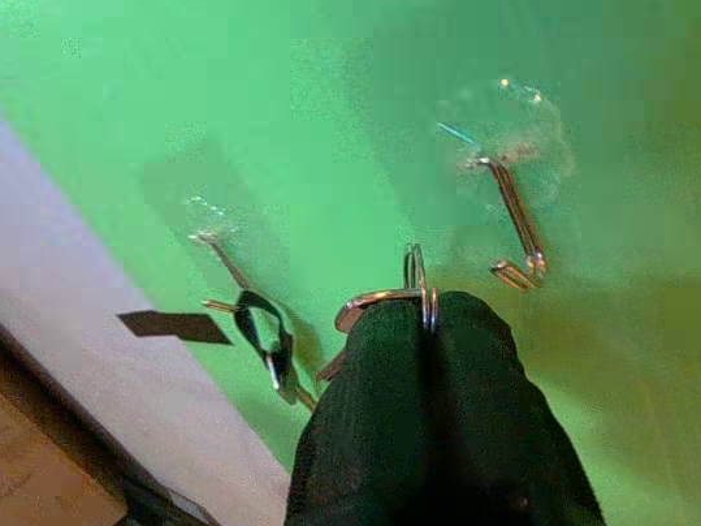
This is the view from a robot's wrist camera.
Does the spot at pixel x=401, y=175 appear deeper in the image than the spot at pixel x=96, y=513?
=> no
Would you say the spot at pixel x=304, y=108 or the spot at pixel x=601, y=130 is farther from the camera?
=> spot at pixel x=304, y=108
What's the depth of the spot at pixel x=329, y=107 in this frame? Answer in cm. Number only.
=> 11
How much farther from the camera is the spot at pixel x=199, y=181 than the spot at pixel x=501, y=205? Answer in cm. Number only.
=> 6
